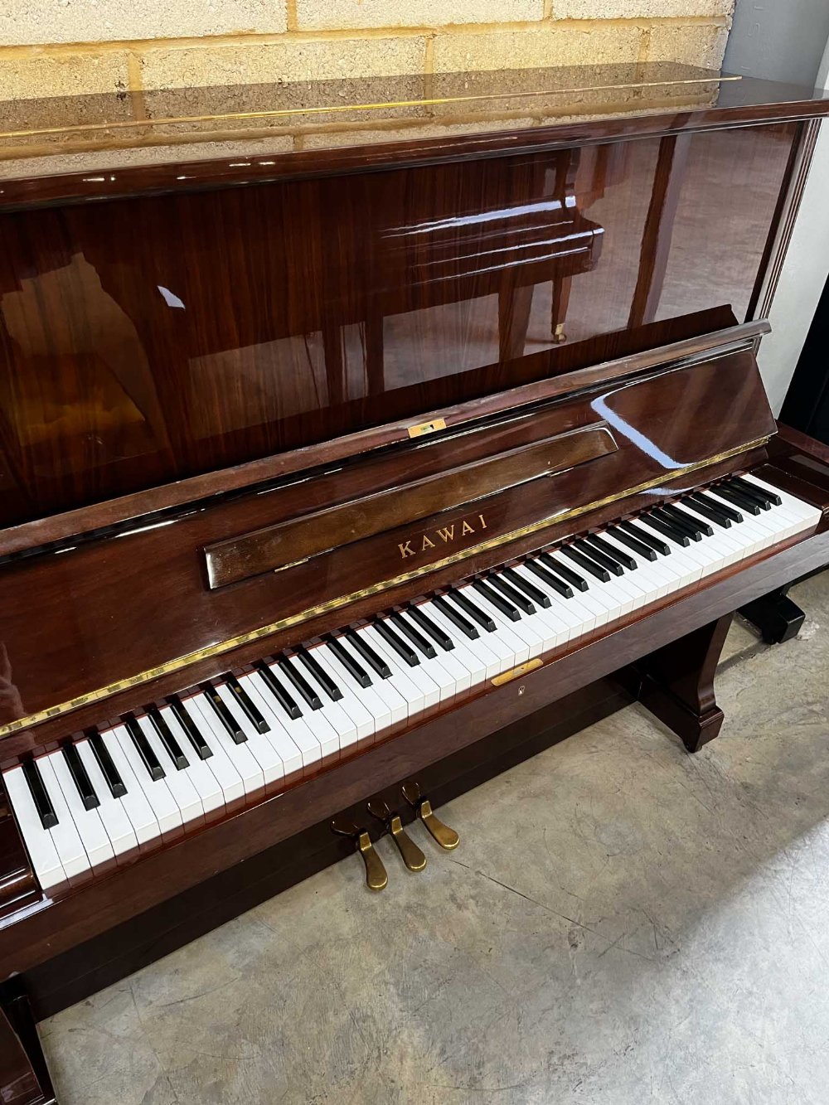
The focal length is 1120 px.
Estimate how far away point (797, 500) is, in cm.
171.0
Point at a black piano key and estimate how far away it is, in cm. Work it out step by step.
Pixel: (224, 713)
Edges: (204, 683), (242, 743)
Span in pixels = √((242 − 204)² + (743 − 683)²) = 71 px
True span ≈ 8.3 cm
Depth = focal length × true span / span in pixels = 1120 × 8.3 / 71 = 130.9 cm
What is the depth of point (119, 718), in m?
1.261
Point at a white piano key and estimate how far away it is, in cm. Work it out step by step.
Pixel: (82, 815)
Edges: (51, 753), (105, 862)
Span in pixels = √((105 − 51)² + (862 − 753)²) = 122 px
True span ≈ 12.8 cm
Depth = focal length × true span / span in pixels = 1120 × 12.8 / 122 = 117.5 cm
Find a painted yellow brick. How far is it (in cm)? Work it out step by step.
Pixel: (281, 62)
Edges: (142, 69), (424, 53)
Span in pixels = √((424 − 142)² + (69 − 53)²) = 282 px
True span ≈ 37.6 cm
Depth = focal length × true span / span in pixels = 1120 × 37.6 / 282 = 149.3 cm
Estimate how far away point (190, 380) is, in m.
1.231
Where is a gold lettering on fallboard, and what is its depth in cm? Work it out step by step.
Pixel: (441, 536)
Edges: (400, 550), (486, 520)
Span in pixels = √((486 − 400)² + (550 − 520)²) = 91 px
True span ≈ 11.6 cm
Depth = focal length × true span / span in pixels = 1120 × 11.6 / 91 = 142.8 cm
